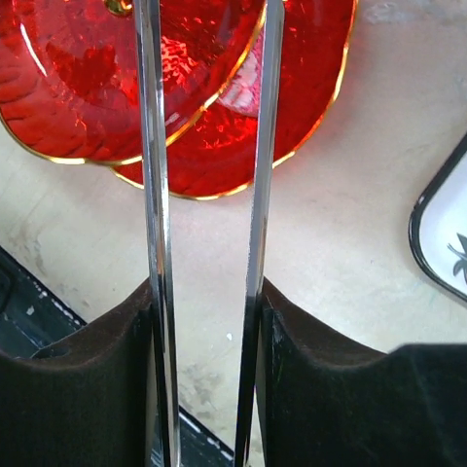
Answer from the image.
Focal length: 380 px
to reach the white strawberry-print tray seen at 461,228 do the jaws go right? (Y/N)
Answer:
Y.
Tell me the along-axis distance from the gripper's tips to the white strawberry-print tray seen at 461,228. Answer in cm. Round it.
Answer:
9
